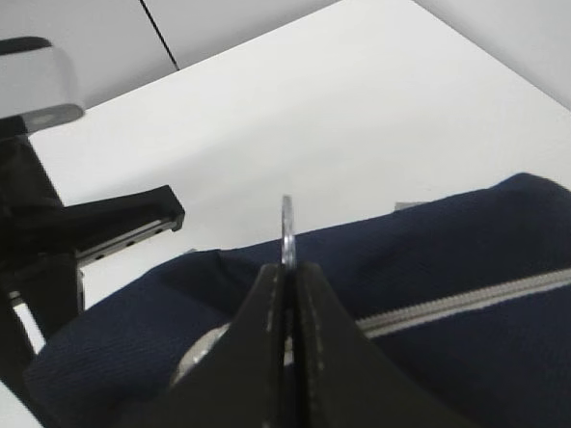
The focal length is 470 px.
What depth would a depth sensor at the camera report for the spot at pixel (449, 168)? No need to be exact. 0.45m.
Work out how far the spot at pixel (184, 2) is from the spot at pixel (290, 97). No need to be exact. 0.27m.
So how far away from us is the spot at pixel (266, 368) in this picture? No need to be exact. 0.07m.
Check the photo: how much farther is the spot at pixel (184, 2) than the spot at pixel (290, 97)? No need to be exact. 0.11m.
